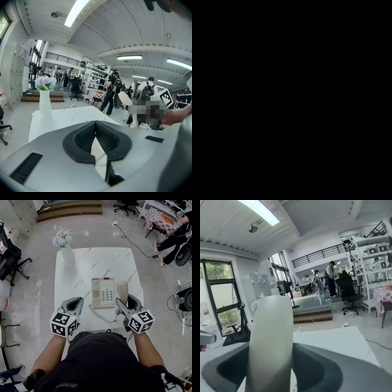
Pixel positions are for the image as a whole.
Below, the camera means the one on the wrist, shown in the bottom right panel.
<question>Estimate the depth separation of point (x=268, y=247) relative to point (x=265, y=237).</question>
<answer>Relative to the camera, point (x=268, y=247) is deeper than point (x=265, y=237) by 0.64 m.</answer>
<question>Tell me whether point (x=315, y=254) is closer to the camera than point (x=333, y=346). True or false?</question>
<answer>False</answer>
<question>Of point (x=315, y=255) and point (x=308, y=226), which has the smaller depth?</question>
<answer>Between point (x=315, y=255) and point (x=308, y=226), the lens is nearest to point (x=308, y=226).</answer>
<question>How far away from the viewer does point (x=251, y=254) sit?</question>
<answer>The depth at point (x=251, y=254) is 2.88 m.</answer>
<question>How far would I have to move to get from point (x=251, y=254) to point (x=315, y=254) in a straight line?</question>
<answer>distance from point (x=251, y=254) to point (x=315, y=254) is roughly 4.55 m</answer>
<question>Measure point (x=315, y=255) to point (x=308, y=226), straight line.</question>
<answer>In the real scene, point (x=315, y=255) and point (x=308, y=226) are separated by 3.65 m, point to point.</answer>
